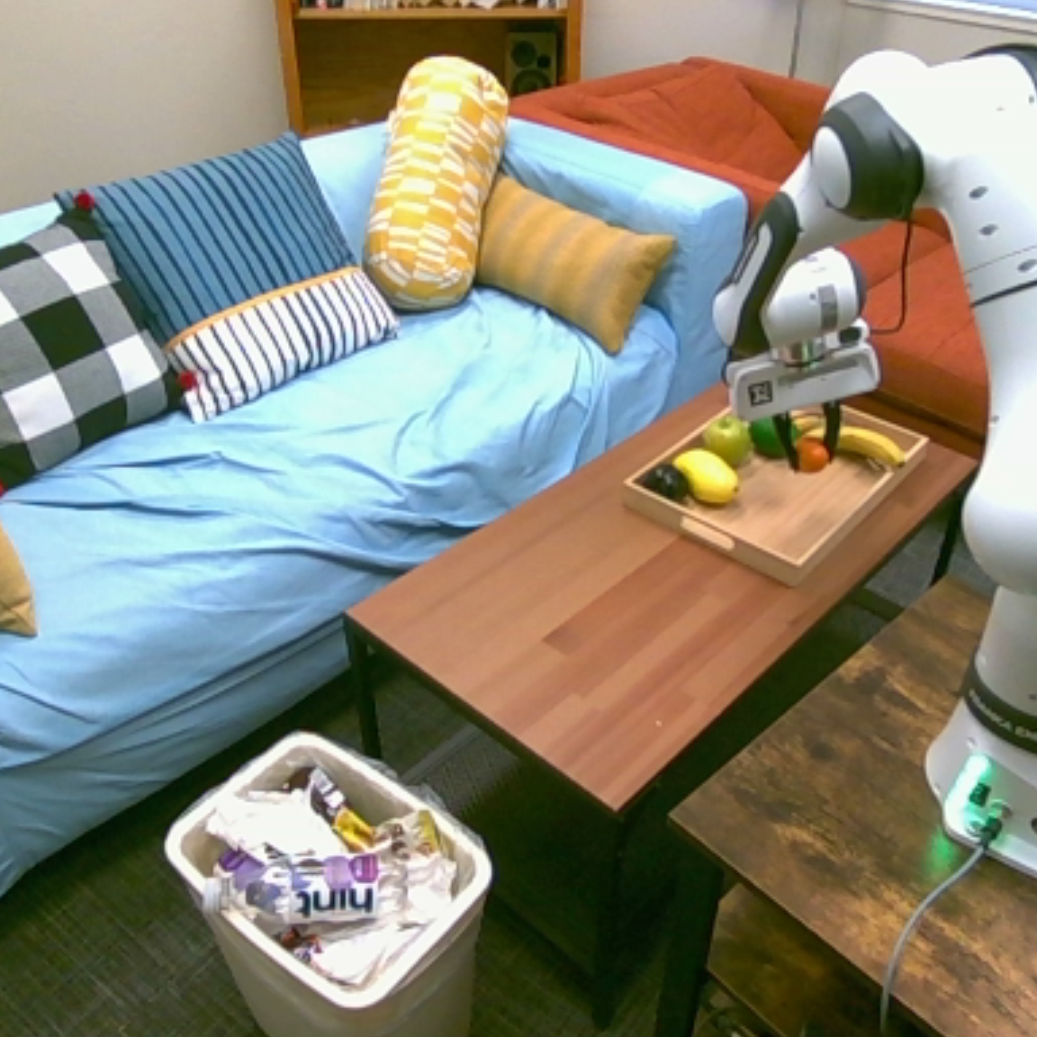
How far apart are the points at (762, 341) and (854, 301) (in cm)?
11.9
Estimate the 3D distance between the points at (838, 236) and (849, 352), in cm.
32.8
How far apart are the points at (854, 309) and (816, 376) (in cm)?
16.8
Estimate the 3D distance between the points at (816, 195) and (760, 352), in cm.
22.7
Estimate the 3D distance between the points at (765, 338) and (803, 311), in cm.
5.3
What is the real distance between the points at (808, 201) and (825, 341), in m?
0.32
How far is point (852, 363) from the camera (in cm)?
140.8
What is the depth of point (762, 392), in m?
1.41
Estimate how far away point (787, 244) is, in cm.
110.6
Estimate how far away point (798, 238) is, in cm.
109.4
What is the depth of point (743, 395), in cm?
140.7
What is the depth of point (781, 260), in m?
1.12
